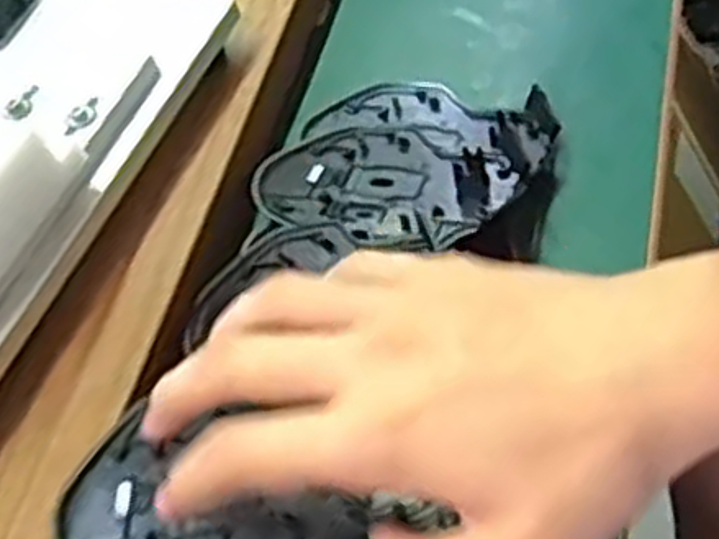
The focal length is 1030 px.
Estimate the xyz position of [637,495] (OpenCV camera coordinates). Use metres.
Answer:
(0.076, 0.062, 0.273)

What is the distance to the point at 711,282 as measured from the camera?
278 mm

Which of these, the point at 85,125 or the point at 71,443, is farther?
the point at 85,125

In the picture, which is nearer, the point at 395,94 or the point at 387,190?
the point at 387,190

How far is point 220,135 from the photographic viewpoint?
0.482m

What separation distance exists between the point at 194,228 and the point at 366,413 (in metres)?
0.186

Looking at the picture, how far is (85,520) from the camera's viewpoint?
372 millimetres

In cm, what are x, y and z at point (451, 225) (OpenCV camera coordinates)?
(3.9, -1.8, 43.0)

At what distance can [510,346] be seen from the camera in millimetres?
282

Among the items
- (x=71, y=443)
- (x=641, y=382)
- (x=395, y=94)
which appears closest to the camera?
(x=641, y=382)

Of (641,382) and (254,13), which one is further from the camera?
(254,13)

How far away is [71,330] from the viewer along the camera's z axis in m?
0.426

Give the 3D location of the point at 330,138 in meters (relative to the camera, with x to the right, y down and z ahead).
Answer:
(-0.010, -0.059, 0.486)

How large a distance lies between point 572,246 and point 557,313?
0.153 meters

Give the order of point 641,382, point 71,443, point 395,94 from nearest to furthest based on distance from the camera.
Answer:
point 641,382 < point 71,443 < point 395,94

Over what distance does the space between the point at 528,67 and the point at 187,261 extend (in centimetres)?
18.6

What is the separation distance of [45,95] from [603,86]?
241 mm

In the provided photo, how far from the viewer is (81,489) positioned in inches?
14.91

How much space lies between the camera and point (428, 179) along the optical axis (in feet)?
1.481

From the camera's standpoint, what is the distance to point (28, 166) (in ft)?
1.360

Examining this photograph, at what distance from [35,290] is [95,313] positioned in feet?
0.075

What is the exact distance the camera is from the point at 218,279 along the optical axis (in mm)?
442

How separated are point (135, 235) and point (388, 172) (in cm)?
10.5
